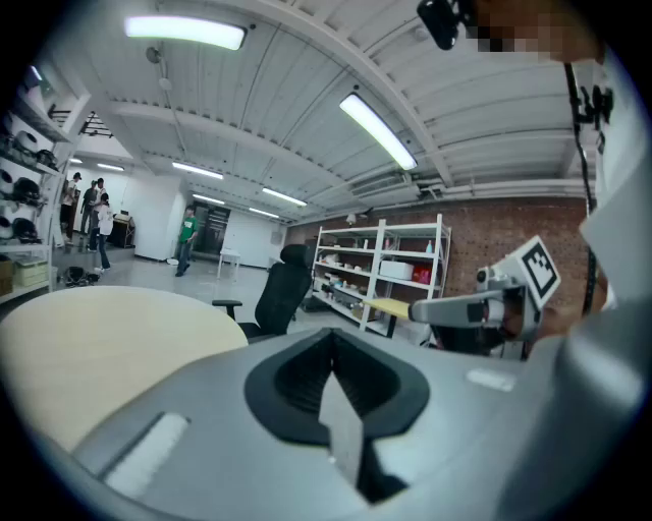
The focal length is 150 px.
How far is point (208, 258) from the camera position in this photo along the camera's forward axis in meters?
4.92

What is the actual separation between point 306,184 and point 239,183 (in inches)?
73.18

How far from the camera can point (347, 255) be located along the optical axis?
375.2 cm

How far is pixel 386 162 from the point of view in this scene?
2.17m

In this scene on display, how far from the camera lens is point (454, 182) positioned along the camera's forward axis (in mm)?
2042

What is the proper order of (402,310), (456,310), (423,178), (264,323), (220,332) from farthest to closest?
(423,178), (402,310), (264,323), (220,332), (456,310)

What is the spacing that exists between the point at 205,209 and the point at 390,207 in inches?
242.14

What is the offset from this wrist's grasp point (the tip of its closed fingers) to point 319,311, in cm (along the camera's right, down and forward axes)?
(-17.0, 105.6, 284.4)

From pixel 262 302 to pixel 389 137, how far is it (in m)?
1.93

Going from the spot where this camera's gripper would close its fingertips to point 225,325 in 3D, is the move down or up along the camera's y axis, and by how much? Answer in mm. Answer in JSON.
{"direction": "down", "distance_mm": 238}

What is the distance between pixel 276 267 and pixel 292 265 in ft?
0.60

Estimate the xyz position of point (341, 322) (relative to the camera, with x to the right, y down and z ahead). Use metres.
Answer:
(0.258, 1.192, 2.646)

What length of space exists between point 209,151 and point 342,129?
8.762 ft

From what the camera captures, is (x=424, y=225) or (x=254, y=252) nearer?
(x=424, y=225)

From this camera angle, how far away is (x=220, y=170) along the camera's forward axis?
10.038 ft

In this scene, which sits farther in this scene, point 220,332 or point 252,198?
point 252,198

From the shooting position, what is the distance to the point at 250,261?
5475 millimetres

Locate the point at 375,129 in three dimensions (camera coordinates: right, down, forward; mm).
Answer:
(462, -1228, 1199)

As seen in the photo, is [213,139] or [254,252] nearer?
[213,139]

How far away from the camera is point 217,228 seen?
16.293 ft

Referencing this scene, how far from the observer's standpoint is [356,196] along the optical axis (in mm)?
3085

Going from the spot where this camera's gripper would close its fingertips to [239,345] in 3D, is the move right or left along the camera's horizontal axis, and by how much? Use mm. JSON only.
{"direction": "left", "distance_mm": 315}

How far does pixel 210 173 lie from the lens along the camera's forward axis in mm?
2480

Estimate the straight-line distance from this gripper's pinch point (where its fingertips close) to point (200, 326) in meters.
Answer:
0.66

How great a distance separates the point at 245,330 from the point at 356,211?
144.74 inches

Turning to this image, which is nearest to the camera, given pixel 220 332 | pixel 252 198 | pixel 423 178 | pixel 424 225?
pixel 220 332

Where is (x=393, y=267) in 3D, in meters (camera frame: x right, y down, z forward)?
(0.990, 0.160, 2.188)
